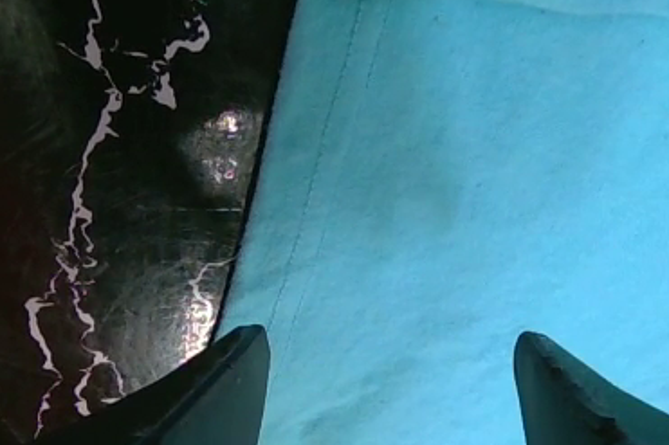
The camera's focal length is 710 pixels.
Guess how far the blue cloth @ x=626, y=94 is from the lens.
0.163 m
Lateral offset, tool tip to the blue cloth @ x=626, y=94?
right by 0.054 m
